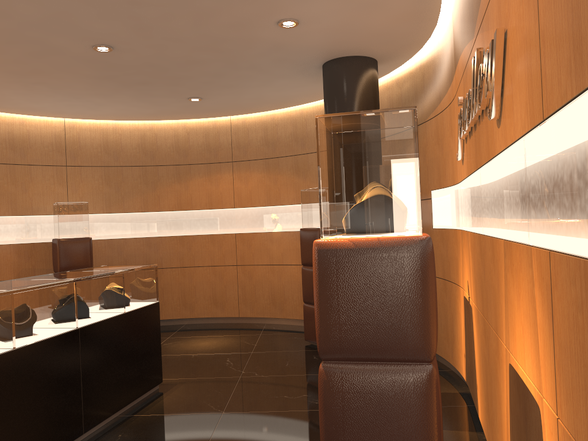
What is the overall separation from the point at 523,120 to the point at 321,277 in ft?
3.11

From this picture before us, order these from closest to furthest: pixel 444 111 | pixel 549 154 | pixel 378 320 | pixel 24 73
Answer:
pixel 549 154 → pixel 378 320 → pixel 444 111 → pixel 24 73

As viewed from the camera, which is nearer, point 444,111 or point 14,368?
point 14,368

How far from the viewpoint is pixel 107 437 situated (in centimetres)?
387

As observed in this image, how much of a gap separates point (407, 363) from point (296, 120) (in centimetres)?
610

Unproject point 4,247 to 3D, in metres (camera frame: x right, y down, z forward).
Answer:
(-4.12, 0.39, 7.24)

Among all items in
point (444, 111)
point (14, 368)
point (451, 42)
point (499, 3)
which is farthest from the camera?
point (444, 111)

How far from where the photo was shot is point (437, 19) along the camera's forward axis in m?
4.50

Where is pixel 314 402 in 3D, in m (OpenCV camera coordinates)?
(0.18, 1.59, 4.45)

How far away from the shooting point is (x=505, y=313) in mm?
2401

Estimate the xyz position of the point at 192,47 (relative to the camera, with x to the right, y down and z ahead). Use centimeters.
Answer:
(-99, -167, 494)

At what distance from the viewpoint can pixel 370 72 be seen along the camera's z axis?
5.45m

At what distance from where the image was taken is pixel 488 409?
316 centimetres

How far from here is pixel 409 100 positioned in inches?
231

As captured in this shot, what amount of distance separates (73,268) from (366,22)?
16.6 ft

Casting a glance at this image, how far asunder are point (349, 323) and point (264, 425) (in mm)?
2375

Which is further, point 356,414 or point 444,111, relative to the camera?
point 444,111

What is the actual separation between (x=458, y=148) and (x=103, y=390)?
3.38m

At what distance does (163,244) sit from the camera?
825 cm

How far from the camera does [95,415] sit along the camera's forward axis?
3968 mm

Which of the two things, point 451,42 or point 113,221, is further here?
point 113,221

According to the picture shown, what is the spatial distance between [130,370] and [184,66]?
10.4ft

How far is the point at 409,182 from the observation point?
1.97 meters
